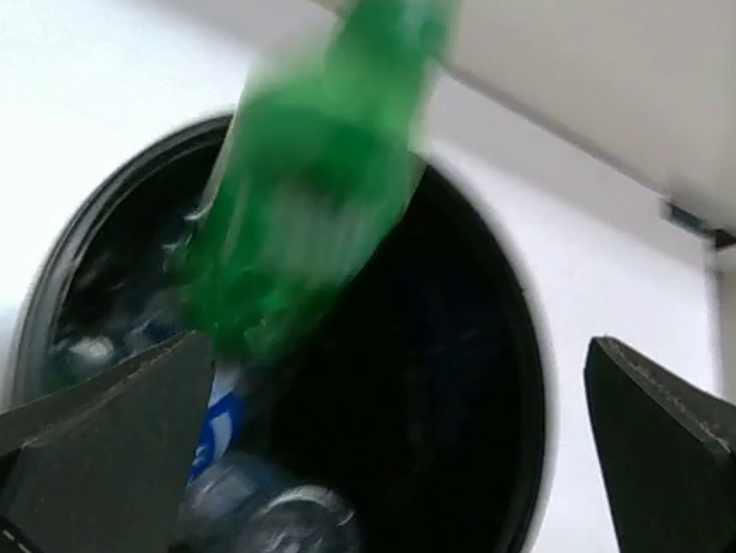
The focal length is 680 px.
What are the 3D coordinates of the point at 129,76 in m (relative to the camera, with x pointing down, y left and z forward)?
(-0.156, 0.185, 0.539)

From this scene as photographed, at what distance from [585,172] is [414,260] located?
558 mm

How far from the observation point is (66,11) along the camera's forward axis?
52.2cm

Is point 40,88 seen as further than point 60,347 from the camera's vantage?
Yes

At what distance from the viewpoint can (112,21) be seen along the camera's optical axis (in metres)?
0.541

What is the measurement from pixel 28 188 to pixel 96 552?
0.435m

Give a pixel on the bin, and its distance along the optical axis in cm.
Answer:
(527, 373), 33.9 cm

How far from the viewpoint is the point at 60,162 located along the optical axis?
19.51 inches

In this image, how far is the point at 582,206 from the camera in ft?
2.716

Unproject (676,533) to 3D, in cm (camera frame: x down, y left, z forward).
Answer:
(3.7, -4.4, 9.3)

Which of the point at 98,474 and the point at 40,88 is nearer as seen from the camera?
the point at 98,474

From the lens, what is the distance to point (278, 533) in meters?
0.307

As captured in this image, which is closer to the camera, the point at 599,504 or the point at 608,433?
the point at 608,433

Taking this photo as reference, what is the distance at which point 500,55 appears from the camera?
700 mm

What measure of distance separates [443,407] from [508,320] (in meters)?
0.066

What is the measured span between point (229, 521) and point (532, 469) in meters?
0.144

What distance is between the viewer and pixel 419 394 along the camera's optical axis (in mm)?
388

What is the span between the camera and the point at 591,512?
0.713m

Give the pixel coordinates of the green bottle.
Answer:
(321, 165)
